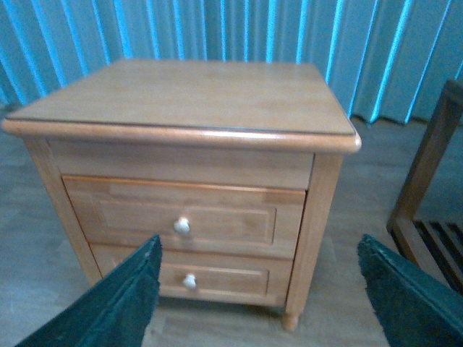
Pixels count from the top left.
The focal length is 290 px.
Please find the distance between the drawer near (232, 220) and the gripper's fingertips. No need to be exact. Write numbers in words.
Thirty-six centimetres

